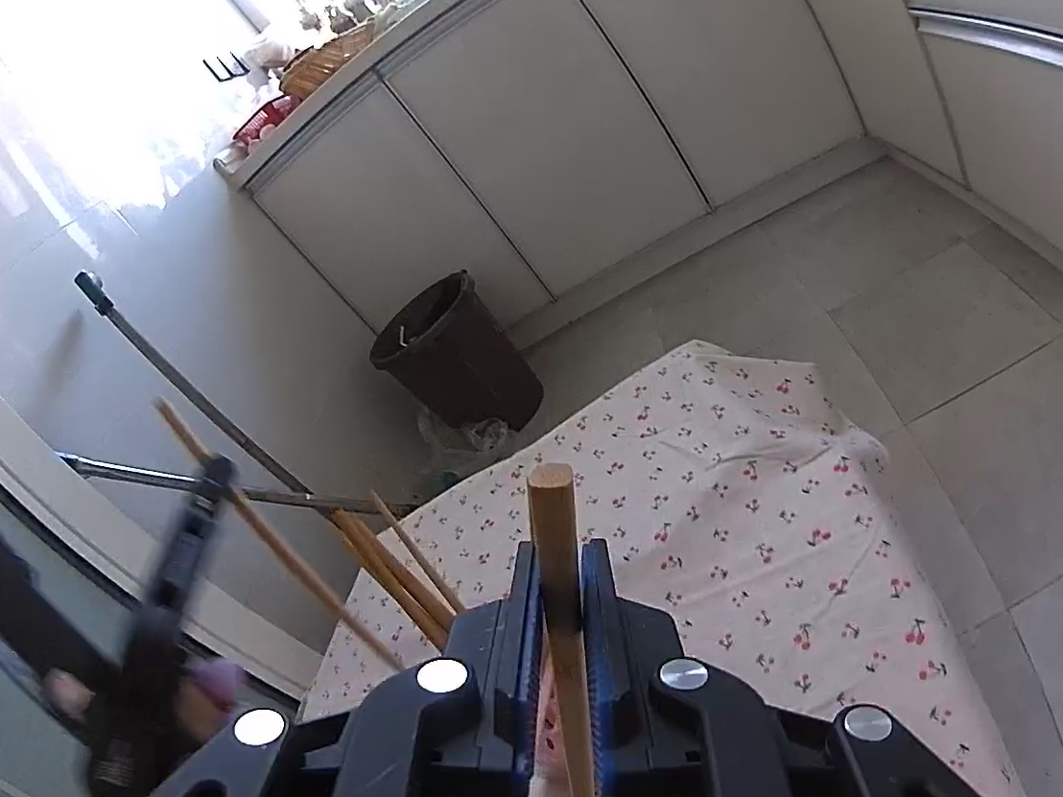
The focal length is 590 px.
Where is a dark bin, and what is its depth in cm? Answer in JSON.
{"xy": [446, 348], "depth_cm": 104.8}
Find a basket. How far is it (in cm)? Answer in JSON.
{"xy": [313, 66], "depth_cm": 102.4}
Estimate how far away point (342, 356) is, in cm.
118.9
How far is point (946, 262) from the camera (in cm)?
80.3
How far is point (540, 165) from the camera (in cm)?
110.5
